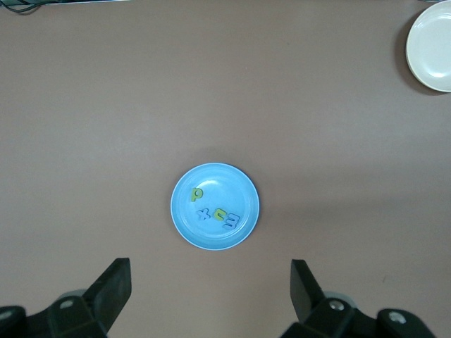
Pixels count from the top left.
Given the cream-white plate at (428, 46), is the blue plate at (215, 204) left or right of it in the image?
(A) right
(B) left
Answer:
B
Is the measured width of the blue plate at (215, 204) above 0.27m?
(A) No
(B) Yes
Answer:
A
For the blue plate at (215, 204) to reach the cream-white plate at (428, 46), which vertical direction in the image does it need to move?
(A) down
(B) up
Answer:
B
